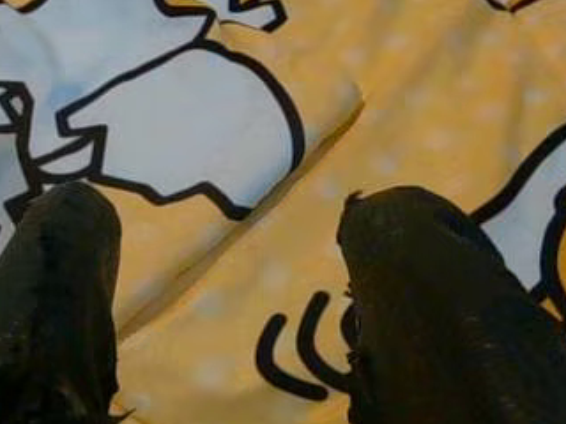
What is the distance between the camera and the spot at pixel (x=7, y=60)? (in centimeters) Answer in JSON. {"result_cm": 32.7}
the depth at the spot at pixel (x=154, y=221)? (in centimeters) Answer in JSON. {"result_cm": 27.5}
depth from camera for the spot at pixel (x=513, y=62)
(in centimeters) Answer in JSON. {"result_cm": 34.0}
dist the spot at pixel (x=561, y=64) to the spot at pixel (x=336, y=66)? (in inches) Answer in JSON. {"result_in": 3.9}
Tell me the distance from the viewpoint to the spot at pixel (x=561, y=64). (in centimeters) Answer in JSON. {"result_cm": 33.9}
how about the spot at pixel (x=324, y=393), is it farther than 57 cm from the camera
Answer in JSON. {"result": false}
